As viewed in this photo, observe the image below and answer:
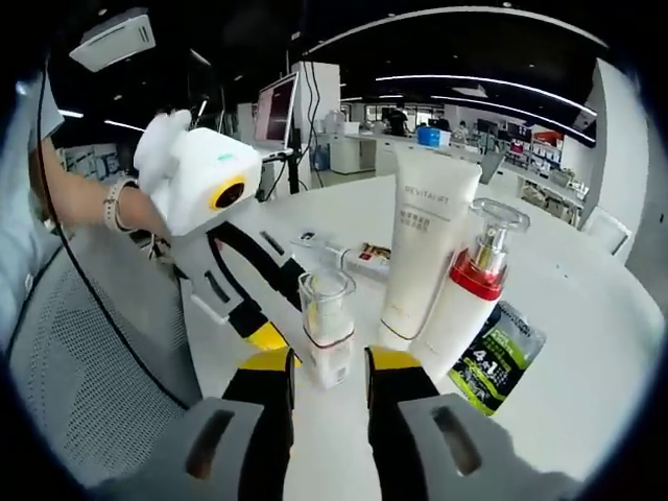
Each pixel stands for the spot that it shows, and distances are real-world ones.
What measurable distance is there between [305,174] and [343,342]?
2.152 metres

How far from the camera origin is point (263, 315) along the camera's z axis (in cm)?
15.1

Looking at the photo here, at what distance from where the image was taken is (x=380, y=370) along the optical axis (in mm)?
83

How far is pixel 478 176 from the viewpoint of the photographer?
10.1 centimetres

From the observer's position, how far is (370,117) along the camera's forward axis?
482.7 cm

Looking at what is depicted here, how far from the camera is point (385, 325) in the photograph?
196 mm

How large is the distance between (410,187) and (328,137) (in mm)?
3932

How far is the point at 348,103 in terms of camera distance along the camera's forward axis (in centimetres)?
477.5

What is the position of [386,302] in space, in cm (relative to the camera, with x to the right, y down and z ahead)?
(4.8, 4.5, 18.6)

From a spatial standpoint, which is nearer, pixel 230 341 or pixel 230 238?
pixel 230 238

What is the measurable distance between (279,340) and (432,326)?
0.116m

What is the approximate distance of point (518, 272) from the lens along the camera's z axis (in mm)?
293

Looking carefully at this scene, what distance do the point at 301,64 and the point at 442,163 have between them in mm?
4509

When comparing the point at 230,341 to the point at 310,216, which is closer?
the point at 230,341

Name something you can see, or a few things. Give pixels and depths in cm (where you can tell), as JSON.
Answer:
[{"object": "red band", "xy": [325, 347]}, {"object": "black-and-green sachet", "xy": [501, 360], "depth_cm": 16.6}, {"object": "tall white tube", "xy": [428, 245], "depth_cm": 13.6}, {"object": "small flat box", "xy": [367, 256], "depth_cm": 30.4}, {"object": "red collar", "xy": [476, 280], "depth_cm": 10.8}]

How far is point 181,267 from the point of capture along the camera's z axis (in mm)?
132

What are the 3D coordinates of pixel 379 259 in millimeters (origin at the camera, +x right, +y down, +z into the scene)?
(66, 12, 298)

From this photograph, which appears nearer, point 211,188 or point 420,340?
point 211,188
